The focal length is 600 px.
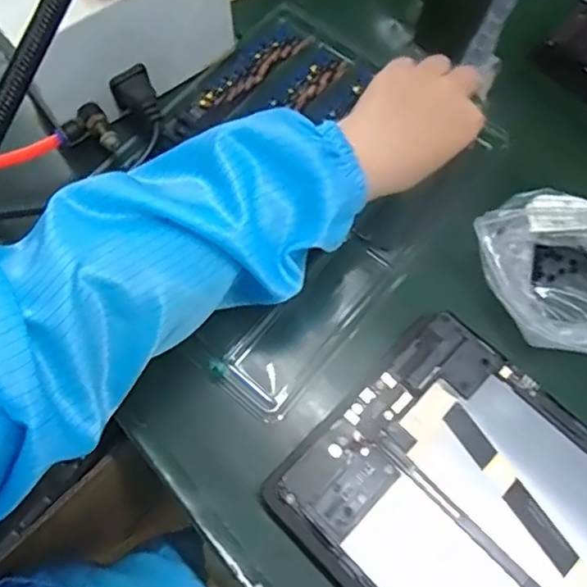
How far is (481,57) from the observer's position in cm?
43.4

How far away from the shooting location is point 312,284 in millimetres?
431

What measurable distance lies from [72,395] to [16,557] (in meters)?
0.503

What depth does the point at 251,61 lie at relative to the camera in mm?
477

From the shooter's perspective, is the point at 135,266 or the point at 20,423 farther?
the point at 135,266

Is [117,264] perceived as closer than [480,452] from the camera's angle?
Yes

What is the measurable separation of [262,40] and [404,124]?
0.622 ft

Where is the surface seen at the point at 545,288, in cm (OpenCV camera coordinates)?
(16.6, -0.5, 41.6)

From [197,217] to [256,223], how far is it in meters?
0.036

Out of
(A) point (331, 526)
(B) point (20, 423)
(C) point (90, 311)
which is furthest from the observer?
(A) point (331, 526)

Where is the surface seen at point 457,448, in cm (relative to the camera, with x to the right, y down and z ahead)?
(9.1, 8.6, 35.3)

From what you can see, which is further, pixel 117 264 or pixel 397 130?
pixel 397 130

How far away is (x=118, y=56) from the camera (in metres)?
0.404

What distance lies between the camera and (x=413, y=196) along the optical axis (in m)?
0.443

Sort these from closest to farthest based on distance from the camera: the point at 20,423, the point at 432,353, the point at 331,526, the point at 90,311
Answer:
the point at 20,423, the point at 90,311, the point at 331,526, the point at 432,353

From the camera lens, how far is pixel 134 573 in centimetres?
52.3

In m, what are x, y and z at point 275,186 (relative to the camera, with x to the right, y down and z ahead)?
(-0.011, -0.060, 0.330)

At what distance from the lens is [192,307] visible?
1.075ft

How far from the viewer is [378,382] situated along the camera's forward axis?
1.189 ft

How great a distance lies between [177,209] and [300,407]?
0.156 meters

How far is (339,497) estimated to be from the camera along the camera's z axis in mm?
340

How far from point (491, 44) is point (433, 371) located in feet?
0.782

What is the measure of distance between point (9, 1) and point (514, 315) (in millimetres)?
378
